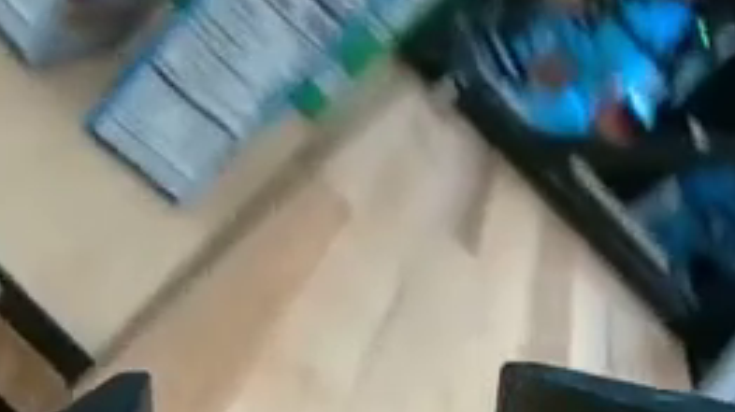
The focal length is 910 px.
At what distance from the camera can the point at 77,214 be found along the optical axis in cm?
24.5

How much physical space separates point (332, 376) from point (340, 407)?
16 mm

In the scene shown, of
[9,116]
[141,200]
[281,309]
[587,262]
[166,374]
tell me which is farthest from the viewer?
[587,262]

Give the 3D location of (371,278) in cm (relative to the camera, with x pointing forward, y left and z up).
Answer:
(49.4, -0.1, -4.0)

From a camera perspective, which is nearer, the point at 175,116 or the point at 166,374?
the point at 175,116

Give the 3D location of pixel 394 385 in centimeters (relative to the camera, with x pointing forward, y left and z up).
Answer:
(43.6, -1.1, -8.6)

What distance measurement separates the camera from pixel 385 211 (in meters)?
0.574

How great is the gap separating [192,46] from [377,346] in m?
0.231

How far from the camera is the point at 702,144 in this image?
0.811 metres

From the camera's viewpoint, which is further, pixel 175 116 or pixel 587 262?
pixel 587 262

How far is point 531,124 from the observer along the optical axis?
0.835 metres

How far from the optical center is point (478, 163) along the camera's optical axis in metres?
0.784

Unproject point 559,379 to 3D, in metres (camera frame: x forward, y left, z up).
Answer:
(0.094, -0.019, -0.018)

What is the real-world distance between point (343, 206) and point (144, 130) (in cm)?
27.1

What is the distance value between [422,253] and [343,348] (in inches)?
6.11

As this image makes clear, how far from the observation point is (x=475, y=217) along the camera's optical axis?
2.244 ft

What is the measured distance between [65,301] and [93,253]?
25 millimetres

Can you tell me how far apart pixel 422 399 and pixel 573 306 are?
0.289 metres

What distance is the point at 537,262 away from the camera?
0.714 meters

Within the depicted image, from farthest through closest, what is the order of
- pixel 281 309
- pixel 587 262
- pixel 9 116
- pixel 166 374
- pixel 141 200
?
1. pixel 587 262
2. pixel 281 309
3. pixel 166 374
4. pixel 141 200
5. pixel 9 116

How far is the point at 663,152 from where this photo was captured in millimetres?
817

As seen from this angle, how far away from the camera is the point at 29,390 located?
0.259m
